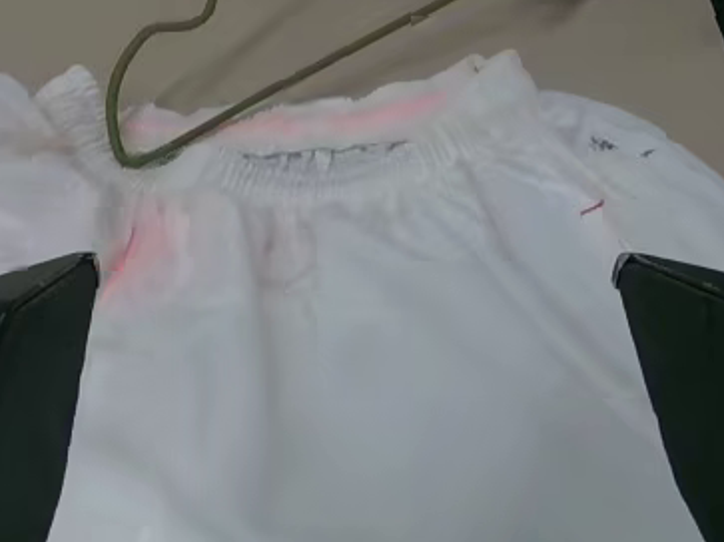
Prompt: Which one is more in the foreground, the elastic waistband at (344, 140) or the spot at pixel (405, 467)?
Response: The spot at pixel (405, 467)

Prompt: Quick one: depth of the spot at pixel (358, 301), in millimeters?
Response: 277 mm

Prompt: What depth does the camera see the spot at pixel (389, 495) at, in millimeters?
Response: 235 mm

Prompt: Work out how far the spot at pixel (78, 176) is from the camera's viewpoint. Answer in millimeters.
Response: 317 mm

